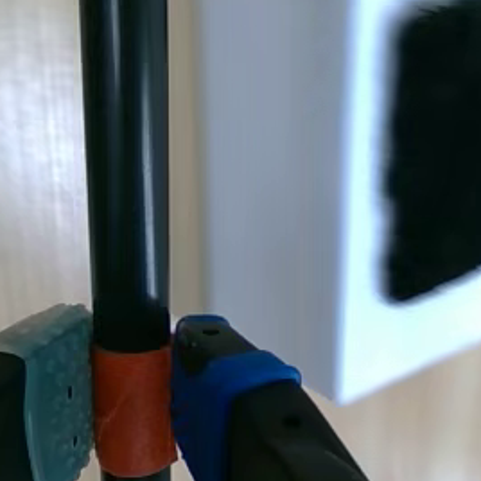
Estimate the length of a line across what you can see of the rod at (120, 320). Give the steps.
True size ≈ 1.3 cm
Edge pixels: (93, 321), (168, 320)
Size in the image = sqrt((168 - 93)^2 + (321 - 320)^2) = 75 px
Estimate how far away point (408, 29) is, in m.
0.201
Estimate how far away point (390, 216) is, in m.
0.223
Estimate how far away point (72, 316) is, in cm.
11.7
